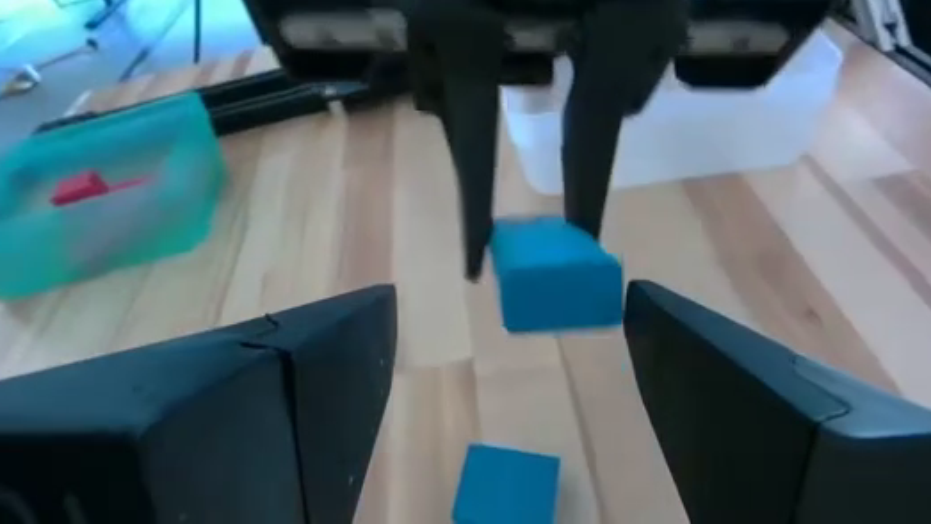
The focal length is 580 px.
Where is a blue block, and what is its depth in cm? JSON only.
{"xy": [508, 485], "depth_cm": 22.5}
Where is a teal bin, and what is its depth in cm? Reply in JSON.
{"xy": [20, 245], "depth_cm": 39.7}
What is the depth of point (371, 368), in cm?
8.6
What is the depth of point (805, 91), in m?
0.32
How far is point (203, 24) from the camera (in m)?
3.55
